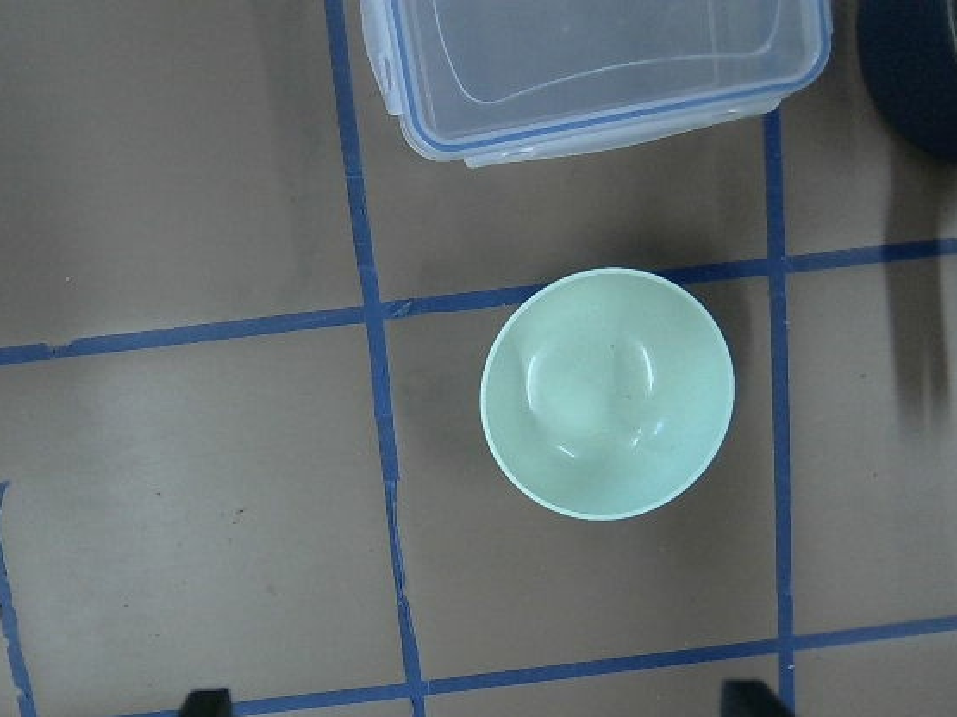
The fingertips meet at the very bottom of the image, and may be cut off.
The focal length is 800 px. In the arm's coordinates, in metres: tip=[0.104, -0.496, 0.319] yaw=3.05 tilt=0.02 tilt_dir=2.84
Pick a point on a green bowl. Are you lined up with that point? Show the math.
Green bowl: pixel (609, 392)
Going straight down, the gripper lands at: (421, 446)
Offset right in the image ≈ 0.113 m
Offset up in the image ≈ 0.031 m
Image right, in the arm's axes = (cos(yaw), sin(yaw)) = (cos(3.05), sin(3.05)) = (-0.996, 0.091)
Image up, in the arm's axes = (-sin(yaw), cos(yaw)) = (-0.091, -0.996)
Move = offset right × image right + offset up × image up = 0.113 × (-0.996, 0.091) + 0.031 × (-0.091, -0.996) = (-0.115, -0.021) m
Goal = tip + move = (0.104, -0.496) + (-0.115, -0.021) = (-0.011, -0.517) m
Distance to move = √((-0.115)² + (-0.021)²) = 0.117 m
Lined up (within 0.02 m)? 0.117 ≥ 0.02, so no
